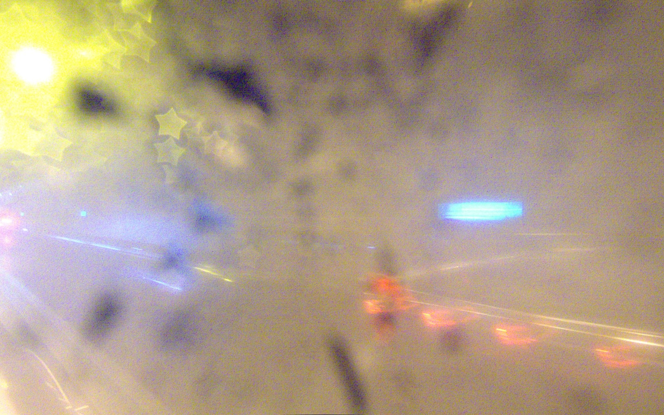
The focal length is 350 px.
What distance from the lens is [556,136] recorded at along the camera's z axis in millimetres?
5213

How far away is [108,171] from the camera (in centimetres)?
1875

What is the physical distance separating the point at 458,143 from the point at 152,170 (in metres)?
13.1

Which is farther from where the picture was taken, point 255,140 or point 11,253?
point 11,253

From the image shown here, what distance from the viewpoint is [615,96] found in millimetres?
4715

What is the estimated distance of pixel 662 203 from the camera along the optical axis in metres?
4.50

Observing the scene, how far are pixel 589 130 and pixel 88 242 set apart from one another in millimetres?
19516

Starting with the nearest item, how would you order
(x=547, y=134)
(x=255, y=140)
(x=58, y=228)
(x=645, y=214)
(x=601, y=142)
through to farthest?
(x=645, y=214) → (x=601, y=142) → (x=547, y=134) → (x=255, y=140) → (x=58, y=228)

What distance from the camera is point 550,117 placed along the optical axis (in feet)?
17.3

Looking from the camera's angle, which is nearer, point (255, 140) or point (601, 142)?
point (601, 142)

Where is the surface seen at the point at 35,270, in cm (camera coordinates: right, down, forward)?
(-755, 161, 894)

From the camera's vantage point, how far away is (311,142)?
8.69m

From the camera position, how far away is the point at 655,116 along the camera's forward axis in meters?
4.52

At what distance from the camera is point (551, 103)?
5.23 metres

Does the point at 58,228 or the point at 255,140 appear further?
the point at 58,228

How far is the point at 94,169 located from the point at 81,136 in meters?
4.84

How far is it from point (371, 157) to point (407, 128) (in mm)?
993

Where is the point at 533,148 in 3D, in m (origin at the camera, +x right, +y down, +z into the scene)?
(3.25, -0.88, 5.42)

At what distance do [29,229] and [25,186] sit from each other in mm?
7248

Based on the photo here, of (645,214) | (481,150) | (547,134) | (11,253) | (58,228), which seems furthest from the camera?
(58,228)

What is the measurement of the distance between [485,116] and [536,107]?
0.76m

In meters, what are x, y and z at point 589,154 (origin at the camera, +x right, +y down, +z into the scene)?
(3.79, -0.73, 4.97)

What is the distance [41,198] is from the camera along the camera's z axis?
31.3 meters
